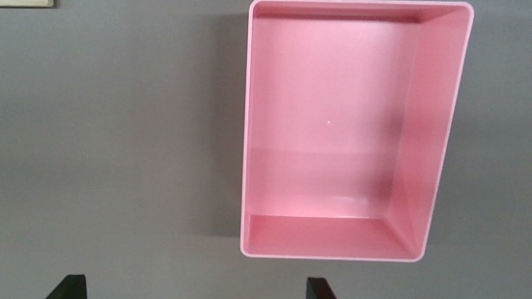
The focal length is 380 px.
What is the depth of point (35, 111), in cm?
54.8
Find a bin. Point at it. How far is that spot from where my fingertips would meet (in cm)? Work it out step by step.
Where the fingertips would meet: pixel (200, 285), depth ≈ 16.4 cm
Bin: pixel (416, 108), depth ≈ 50.0 cm
Forward = object depth - fingertip depth = 50.0 - 16.4 = 33.6 cm
Right of the fingertips ≈ 26.8 cm
Down from the fingertips ≈ -11.5 cm
Straight-line distance = sqrt(forward^2 + right^2 + down^2) = sqrt(33.6^2 + 26.8^2 + (-11.5)^2) = 44.5 cm
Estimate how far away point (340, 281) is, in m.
0.613
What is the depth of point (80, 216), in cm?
59.6
